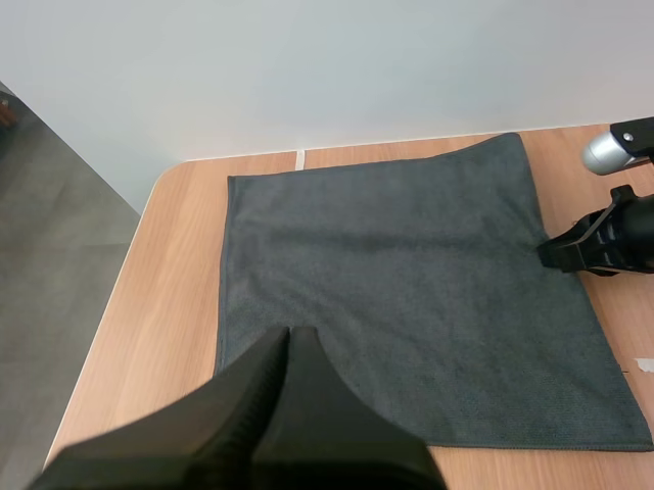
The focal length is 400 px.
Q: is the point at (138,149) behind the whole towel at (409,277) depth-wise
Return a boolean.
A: True
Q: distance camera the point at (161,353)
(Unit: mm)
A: 423
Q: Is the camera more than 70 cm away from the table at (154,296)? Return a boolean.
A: False
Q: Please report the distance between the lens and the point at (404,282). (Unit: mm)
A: 418
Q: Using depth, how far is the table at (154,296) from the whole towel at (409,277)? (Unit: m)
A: 0.295
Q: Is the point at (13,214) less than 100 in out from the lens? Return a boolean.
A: True
